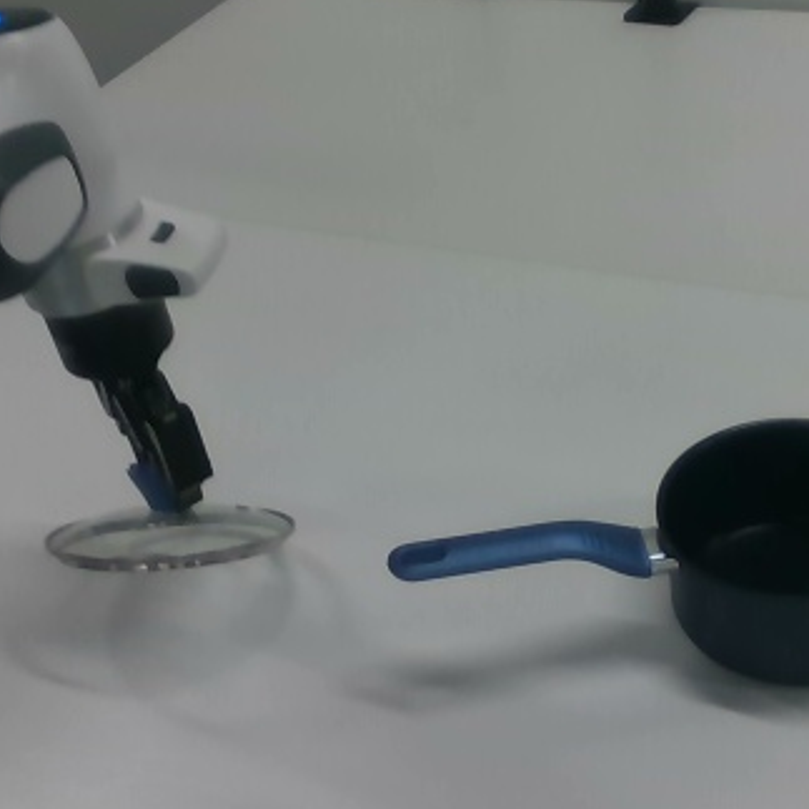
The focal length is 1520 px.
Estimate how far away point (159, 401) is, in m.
0.969
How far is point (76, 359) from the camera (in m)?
0.958
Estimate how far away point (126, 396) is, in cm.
98.9
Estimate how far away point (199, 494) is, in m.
1.025
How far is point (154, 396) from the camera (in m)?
0.973
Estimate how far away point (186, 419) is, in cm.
96.4
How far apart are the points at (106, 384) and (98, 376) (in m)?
0.048
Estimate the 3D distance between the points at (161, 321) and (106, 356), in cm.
4.3
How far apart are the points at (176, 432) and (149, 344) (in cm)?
5.8
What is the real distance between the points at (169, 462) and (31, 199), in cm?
22.2
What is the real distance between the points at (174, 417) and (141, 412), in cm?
3.2
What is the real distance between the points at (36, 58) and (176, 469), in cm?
28.5
